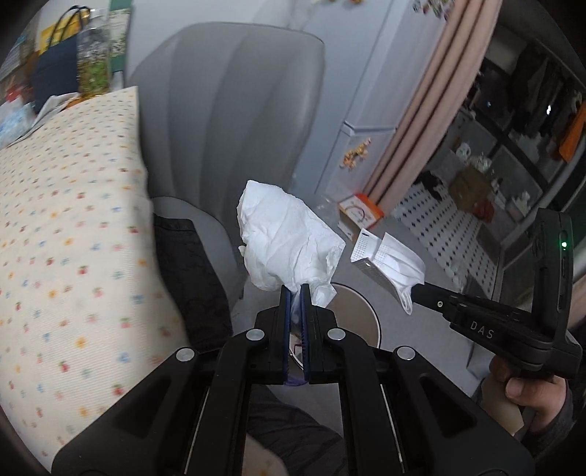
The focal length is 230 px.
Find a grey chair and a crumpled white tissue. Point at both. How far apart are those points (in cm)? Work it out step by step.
Grey chair: at (234, 121), depth ~ 38.4 cm
Crumpled white tissue: at (286, 245), depth ~ 13.4 cm
Offset in the image plane ~ 24.8 cm
Depth offset = 38.4 - 13.4 = 25.0 cm
Total distance = sqrt(offset in the image plane**2 + depth offset**2) = sqrt(24.8**2 + 25.0**2) = 35.2 cm
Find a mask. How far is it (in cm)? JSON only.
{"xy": [388, 263], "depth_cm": 20.8}
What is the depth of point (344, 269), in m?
1.093
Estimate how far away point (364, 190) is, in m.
1.358
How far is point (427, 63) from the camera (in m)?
0.700
